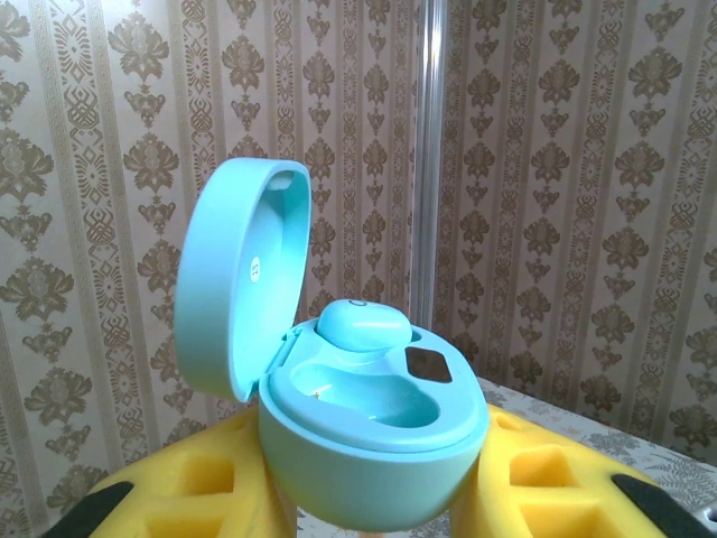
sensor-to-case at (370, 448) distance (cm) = 6
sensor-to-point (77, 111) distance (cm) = 49
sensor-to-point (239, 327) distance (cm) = 8
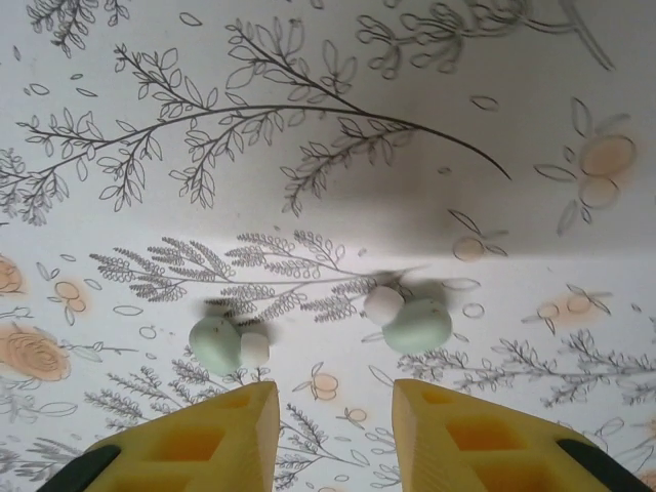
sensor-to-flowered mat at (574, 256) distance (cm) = 12
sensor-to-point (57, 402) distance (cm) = 17
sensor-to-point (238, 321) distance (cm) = 14
